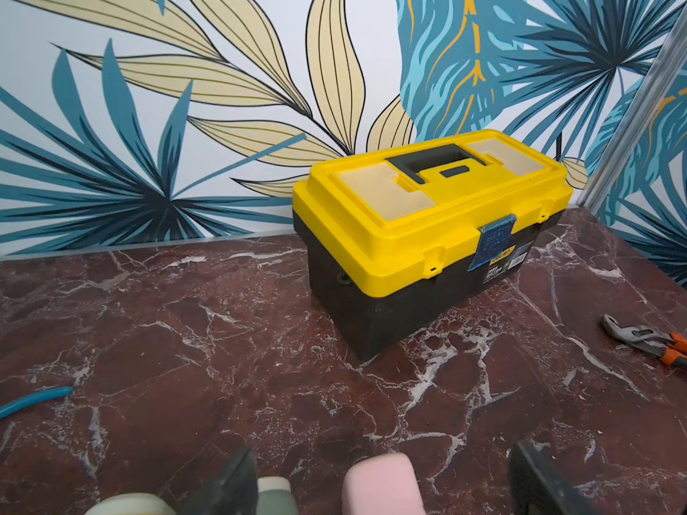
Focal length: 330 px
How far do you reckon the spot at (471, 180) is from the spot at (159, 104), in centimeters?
roughly 40.4 centimeters
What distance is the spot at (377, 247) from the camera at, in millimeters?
roughly 295 millimeters
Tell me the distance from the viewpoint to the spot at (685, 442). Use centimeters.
roughly 33.9 centimeters
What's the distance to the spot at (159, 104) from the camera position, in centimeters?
roughly 46.4 centimeters
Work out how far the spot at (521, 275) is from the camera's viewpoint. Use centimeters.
roughly 53.6 centimeters
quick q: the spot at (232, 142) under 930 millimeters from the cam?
yes
